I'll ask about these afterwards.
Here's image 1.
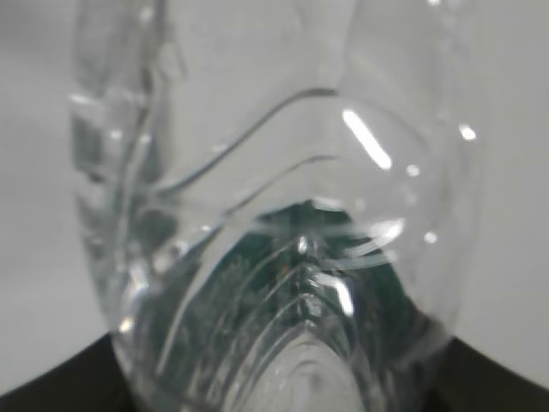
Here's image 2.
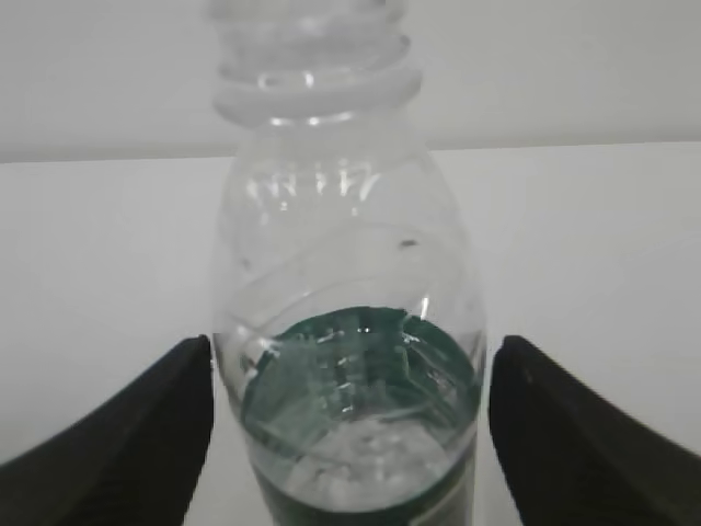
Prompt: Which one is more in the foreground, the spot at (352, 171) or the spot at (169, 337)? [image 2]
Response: the spot at (169, 337)

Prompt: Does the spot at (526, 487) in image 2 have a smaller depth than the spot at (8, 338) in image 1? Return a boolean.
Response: true

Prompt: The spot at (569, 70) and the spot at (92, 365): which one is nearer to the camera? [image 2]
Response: the spot at (92, 365)

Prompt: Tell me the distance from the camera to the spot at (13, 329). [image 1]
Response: ~22.2 cm

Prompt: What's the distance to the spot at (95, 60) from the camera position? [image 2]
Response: ~38.7 cm

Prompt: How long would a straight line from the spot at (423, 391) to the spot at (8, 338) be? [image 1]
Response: ~23.1 cm

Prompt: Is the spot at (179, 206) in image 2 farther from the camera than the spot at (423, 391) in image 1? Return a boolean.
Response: true

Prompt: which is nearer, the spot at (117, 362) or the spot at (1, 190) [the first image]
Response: the spot at (117, 362)

